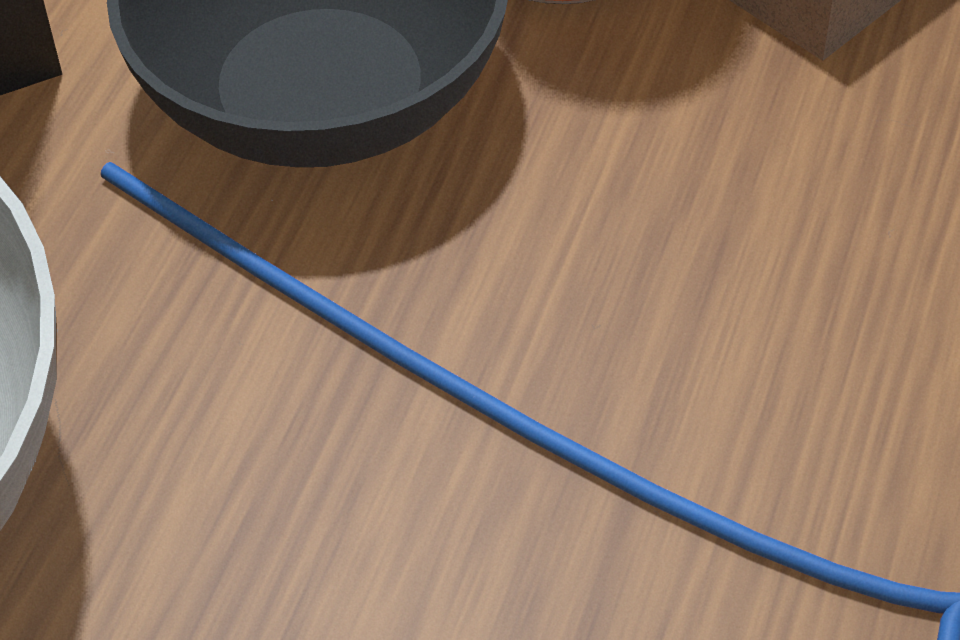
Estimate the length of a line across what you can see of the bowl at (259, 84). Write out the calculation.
Physical size ≈ 8.3 cm
Opposite edges: (140, 84), (472, 84)
Size in the image = 472 - 140 = 332 px
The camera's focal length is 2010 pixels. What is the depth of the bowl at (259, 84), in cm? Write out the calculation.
Depth = focal length × physical size / size in the image = 2010 × 8.3 / 332 = 50.2 cm
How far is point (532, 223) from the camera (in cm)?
52.4
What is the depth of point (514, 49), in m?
0.564
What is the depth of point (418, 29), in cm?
55.9
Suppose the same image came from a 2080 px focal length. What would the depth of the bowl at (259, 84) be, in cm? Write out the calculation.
Depth = focal length × physical size / size in the image = 2080 × 8.3 / 332 = 52.0 cm
